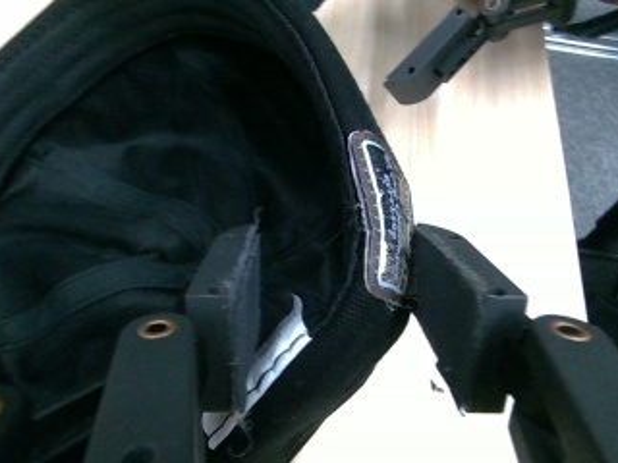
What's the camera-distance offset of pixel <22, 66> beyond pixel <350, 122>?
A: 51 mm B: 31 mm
A
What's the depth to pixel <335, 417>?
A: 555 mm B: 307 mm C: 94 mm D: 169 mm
D
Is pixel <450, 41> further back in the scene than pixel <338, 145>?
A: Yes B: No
A
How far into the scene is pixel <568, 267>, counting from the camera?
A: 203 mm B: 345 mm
A
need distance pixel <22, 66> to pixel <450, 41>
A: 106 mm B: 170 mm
B
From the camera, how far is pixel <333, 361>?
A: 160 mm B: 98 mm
B
